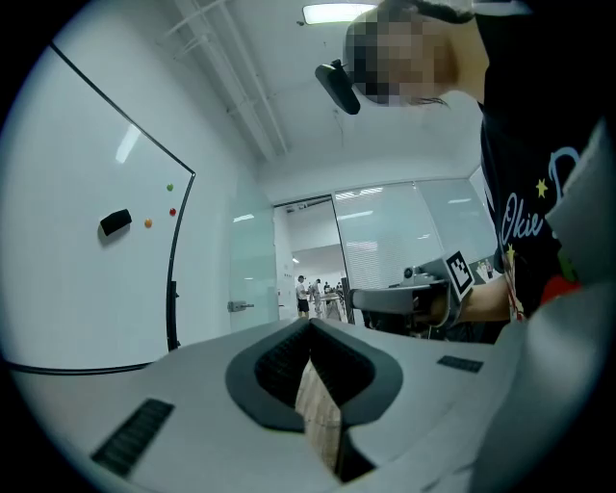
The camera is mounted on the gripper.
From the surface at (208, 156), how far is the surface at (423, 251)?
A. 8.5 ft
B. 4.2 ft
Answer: A
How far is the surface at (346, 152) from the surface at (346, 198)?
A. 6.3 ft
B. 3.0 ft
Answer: B
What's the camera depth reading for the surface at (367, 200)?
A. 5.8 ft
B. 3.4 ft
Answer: A
